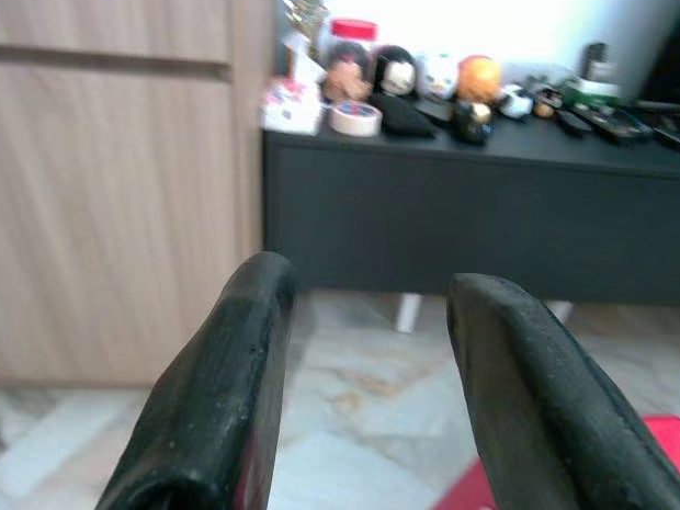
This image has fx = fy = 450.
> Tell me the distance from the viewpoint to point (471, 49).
around 43.1 inches
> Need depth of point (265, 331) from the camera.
around 2.7 inches
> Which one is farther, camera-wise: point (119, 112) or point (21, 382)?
point (21, 382)
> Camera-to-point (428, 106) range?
around 37.0 inches
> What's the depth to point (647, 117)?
around 41.8 inches
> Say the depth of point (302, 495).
around 32.9 inches
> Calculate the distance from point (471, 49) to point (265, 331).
around 47.0 inches
